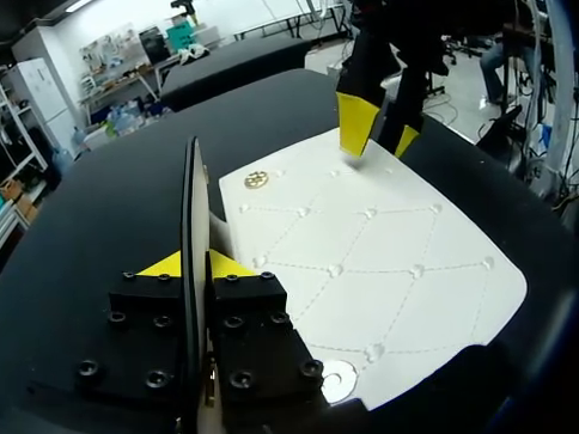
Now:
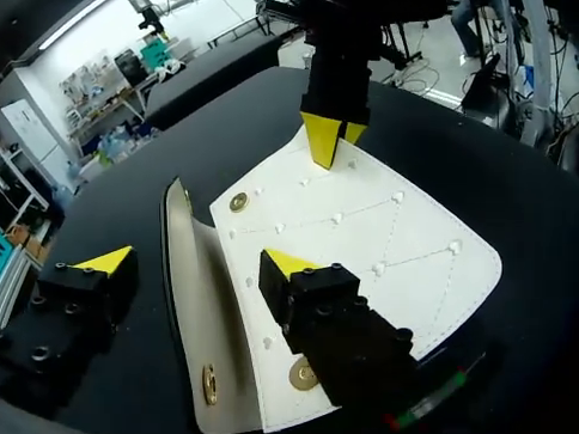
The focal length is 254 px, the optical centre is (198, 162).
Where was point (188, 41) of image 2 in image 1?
[215, 29]
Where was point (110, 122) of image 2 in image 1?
[123, 95]
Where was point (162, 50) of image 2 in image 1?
[188, 34]
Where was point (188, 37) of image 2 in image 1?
[216, 26]
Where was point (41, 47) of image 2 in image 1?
[68, 9]
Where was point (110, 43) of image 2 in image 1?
[137, 18]
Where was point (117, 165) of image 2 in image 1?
[124, 138]
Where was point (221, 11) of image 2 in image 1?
[255, 6]
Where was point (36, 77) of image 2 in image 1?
[58, 38]
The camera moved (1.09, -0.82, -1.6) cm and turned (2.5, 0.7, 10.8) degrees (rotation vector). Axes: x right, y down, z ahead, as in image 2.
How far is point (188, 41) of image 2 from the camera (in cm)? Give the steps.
Match in image 1: (215, 29)
Lens distortion: too large to triangulate
Depth by eye ≈ 418.6 cm
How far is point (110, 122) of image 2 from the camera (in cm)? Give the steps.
Match in image 1: (123, 95)
Lens distortion: small
Corrected for the turn = (123, 95) rotated by (-2.5, -0.7, -10.8) degrees = (110, 122)
Parallax in x = 110 - 110 = 0 px, too small to triangulate
Depth by eye ≈ 456.4 cm
